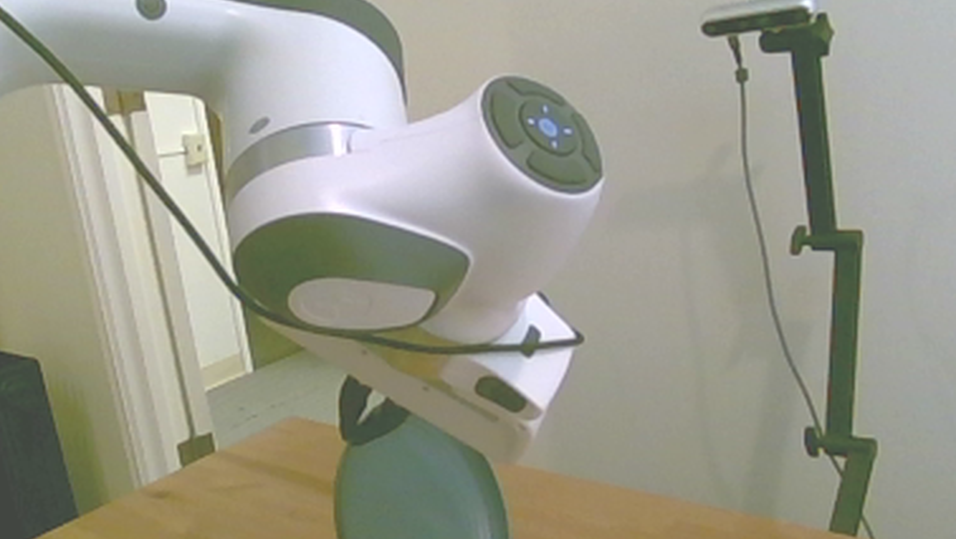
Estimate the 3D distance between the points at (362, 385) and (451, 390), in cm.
7.5
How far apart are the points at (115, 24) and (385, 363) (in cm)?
26.1
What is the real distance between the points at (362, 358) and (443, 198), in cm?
20.5
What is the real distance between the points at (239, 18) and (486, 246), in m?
0.17
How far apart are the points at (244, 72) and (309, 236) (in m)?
0.11
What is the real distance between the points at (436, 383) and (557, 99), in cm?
21.4
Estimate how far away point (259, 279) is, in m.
0.46
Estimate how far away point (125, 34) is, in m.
0.47
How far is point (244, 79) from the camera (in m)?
0.49
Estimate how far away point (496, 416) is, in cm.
62.2
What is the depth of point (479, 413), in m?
0.62
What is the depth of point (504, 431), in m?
0.62
